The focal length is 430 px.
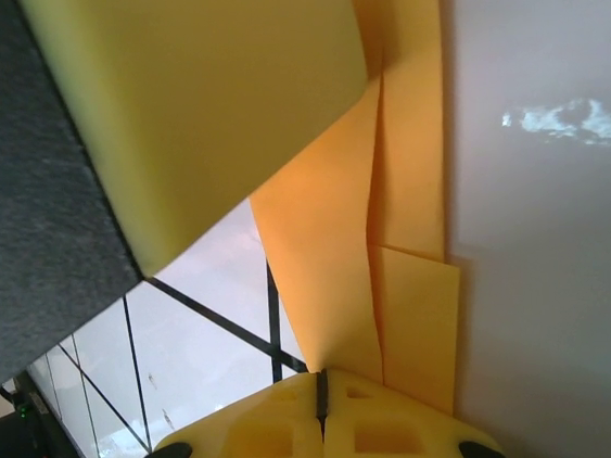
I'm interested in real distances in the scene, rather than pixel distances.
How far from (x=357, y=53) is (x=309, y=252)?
0.04 metres

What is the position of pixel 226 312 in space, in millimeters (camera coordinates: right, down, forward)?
(-23, 24, 122)

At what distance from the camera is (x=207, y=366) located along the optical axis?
13.9 cm

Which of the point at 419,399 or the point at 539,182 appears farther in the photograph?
the point at 419,399

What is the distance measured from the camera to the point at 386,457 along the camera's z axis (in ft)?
0.19

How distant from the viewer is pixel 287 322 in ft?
0.33

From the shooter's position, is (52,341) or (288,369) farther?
(288,369)

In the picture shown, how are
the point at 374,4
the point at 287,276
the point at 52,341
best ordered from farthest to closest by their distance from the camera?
the point at 287,276 → the point at 374,4 → the point at 52,341

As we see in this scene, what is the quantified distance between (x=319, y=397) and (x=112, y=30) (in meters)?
0.06

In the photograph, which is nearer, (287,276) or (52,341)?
(52,341)

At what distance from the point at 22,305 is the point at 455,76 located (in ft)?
0.20

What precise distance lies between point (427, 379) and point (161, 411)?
0.14m

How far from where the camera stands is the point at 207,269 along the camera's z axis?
0.12 m

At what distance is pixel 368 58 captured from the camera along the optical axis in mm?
67

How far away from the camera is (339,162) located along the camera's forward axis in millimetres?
76

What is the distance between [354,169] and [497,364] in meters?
0.04

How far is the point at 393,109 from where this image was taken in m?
0.07

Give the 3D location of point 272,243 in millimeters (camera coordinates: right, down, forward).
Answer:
(-7, 3, 95)

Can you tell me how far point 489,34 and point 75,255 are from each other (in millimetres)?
56

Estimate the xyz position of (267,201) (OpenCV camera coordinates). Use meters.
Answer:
(-0.008, -0.006, 0.093)

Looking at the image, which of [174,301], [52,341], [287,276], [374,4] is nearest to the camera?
[52,341]

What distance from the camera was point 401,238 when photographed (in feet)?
0.24

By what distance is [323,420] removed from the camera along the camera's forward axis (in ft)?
0.23
